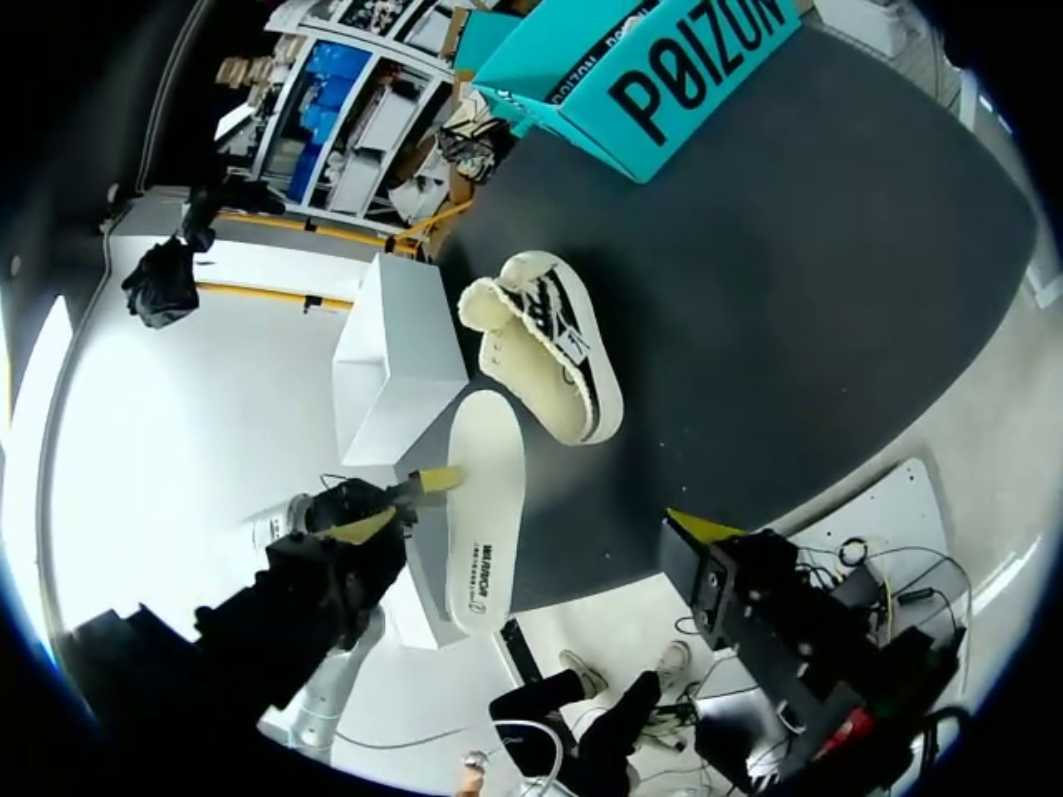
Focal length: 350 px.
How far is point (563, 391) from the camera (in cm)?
38.0
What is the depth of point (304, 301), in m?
1.26
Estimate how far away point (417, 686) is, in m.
1.12
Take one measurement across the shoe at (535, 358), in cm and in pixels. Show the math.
Actual span ≈ 12.5 cm
Edges: (491, 377), (599, 332)
Span in pixels = sqrt((599 - 491)^2 + (377 - 332)^2) = 117 px
